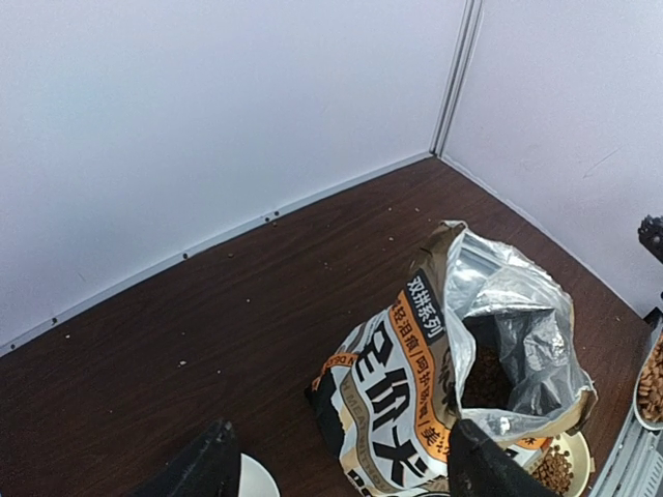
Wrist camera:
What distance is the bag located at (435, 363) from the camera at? 0.191 m.
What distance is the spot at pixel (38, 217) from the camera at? 0.364 m.
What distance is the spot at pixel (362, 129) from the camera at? 0.698 m.
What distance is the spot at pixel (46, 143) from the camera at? 0.319 m.
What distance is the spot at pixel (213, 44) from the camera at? 0.395 m.
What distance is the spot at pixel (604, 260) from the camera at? 0.656 m.
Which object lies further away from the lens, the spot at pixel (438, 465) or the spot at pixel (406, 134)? The spot at pixel (406, 134).
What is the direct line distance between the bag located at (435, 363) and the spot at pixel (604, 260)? 0.731 m.
